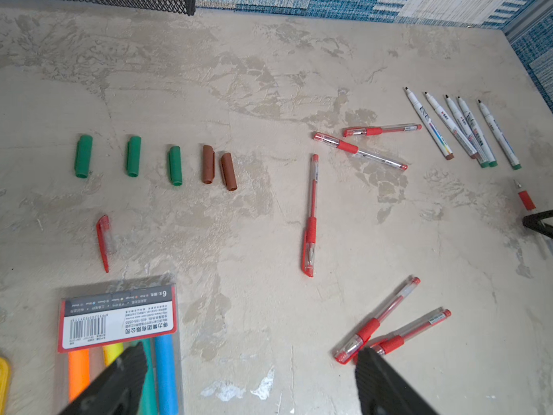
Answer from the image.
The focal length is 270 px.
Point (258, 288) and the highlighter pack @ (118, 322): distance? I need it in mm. Close to 132 millimeters.
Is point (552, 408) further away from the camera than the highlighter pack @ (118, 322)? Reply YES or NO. YES
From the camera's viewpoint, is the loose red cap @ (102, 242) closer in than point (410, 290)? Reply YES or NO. YES
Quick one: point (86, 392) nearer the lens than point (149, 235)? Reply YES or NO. YES
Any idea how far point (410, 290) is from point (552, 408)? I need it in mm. ~222 millimeters
